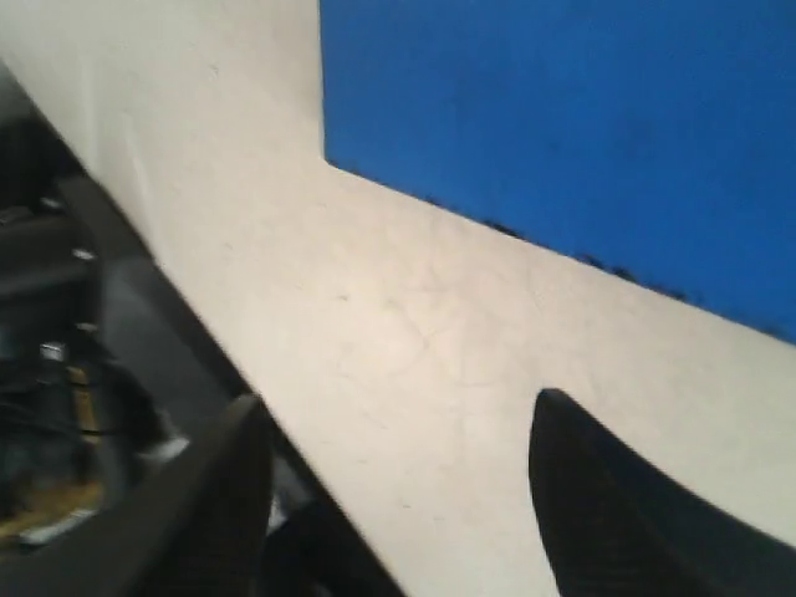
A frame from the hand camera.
Operator: How much further along its pointing direction must the tool tip go to reach the level of the blue cover @ column 612, row 131? Tell me briefly.
Robot: 5.3 centimetres from the fingertips.
Operator: State the up/down offset of the blue cover @ column 612, row 131 from the gripper's pointing line in the end effector's frame. Tell me briefly.
Robot: Roughly 5.3 centimetres up.
Operator: how far sideways is the blue cover @ column 612, row 131 from the tool tip
Tell me briefly.
Robot: My estimate is 5.2 centimetres right.
